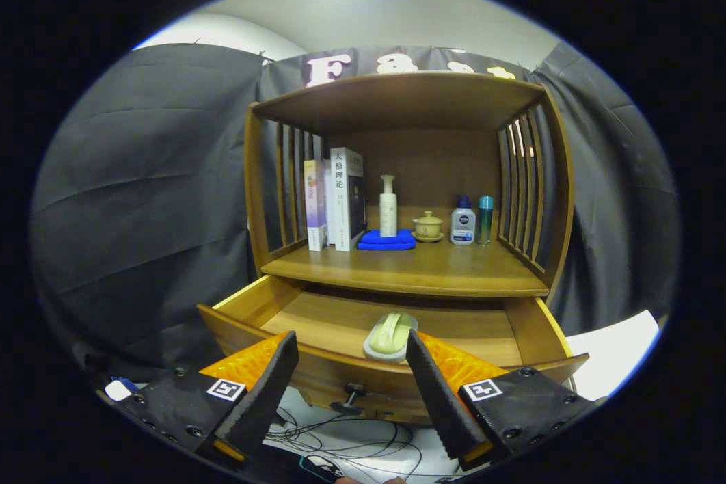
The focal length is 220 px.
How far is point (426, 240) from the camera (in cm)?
54.0
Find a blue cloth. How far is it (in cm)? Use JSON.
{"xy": [371, 238], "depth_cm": 51.0}
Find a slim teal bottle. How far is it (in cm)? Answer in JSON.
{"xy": [487, 204], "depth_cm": 46.7}
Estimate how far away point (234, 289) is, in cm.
88.7
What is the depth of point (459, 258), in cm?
42.2
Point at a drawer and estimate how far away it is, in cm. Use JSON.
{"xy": [505, 329], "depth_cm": 32.4}
